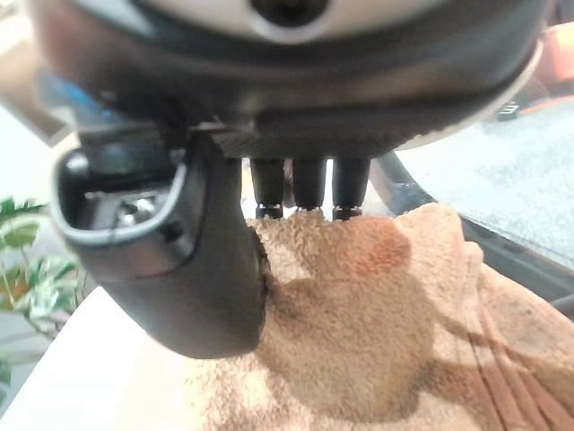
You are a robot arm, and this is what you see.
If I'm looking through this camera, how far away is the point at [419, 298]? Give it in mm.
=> Roughly 105mm
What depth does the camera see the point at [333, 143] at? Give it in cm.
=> Roughly 6.6cm
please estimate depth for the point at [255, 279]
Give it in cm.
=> Roughly 8.5cm
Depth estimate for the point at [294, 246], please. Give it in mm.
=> Roughly 102mm
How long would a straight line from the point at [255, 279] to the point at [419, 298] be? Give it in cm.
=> Roughly 6.6cm
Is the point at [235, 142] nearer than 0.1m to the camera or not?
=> Yep
